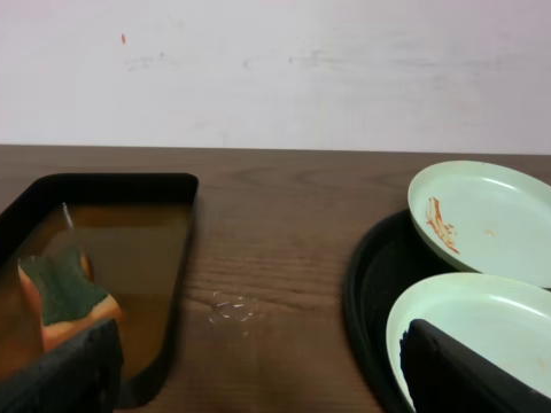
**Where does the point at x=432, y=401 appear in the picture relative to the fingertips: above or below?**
Below.

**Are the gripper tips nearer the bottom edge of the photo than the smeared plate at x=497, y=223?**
Yes.

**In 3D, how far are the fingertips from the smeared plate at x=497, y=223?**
0.397 m.

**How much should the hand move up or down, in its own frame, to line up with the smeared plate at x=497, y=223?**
Down 0.119 m.

